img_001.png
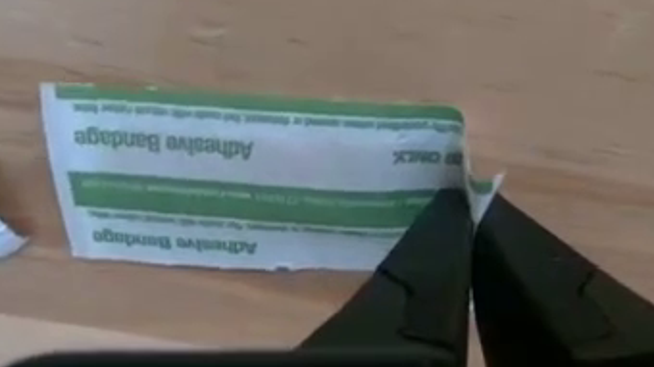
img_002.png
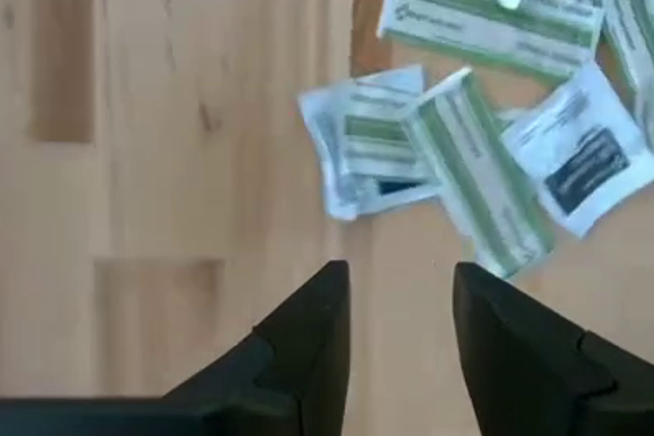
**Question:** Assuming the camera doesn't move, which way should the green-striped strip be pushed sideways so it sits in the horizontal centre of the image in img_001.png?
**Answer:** Right.

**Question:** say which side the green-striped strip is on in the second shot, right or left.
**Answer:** Right.

